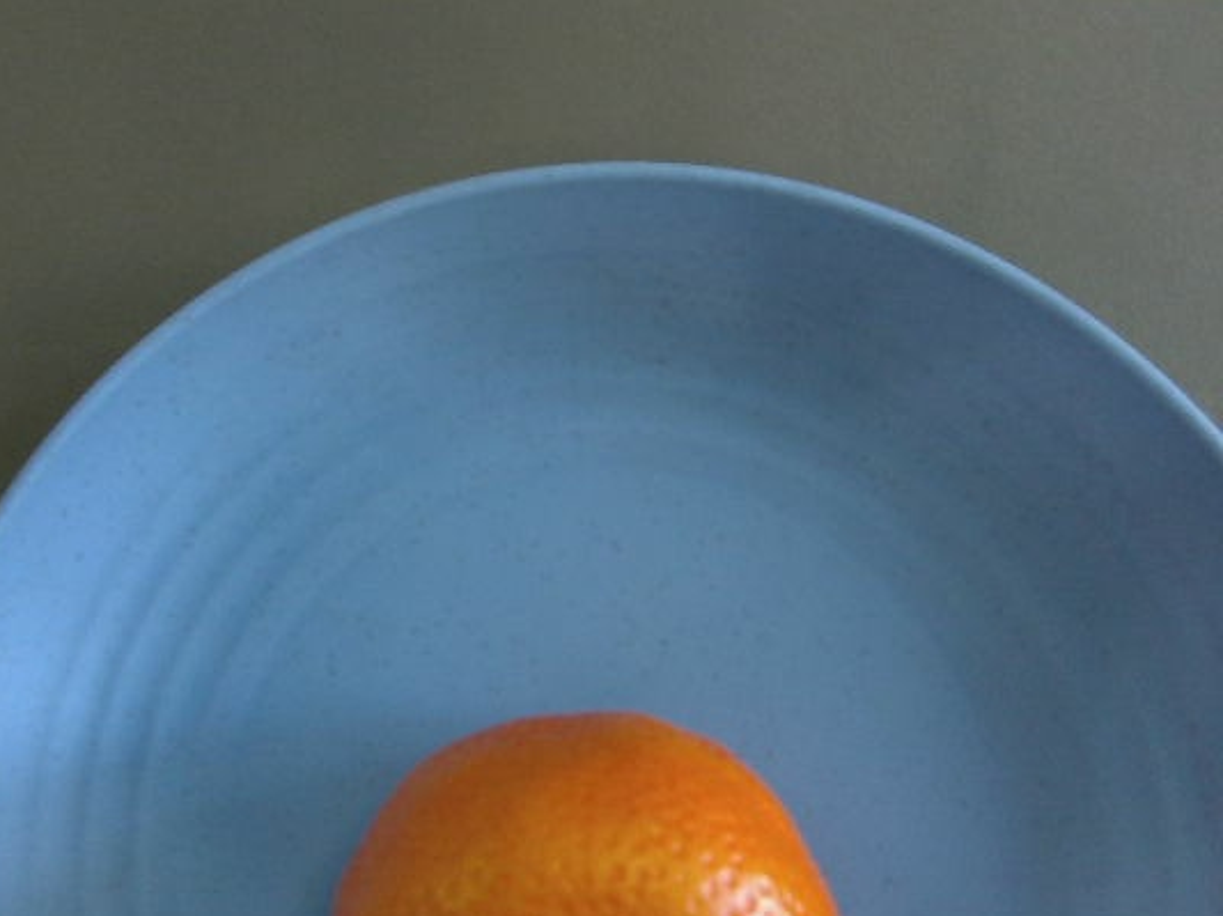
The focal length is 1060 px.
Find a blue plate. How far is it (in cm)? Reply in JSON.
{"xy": [721, 451], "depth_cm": 18.2}
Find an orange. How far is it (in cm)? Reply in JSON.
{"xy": [563, 839], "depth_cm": 12.3}
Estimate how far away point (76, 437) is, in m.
0.167
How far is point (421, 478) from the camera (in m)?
0.186
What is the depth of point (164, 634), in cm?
18.3
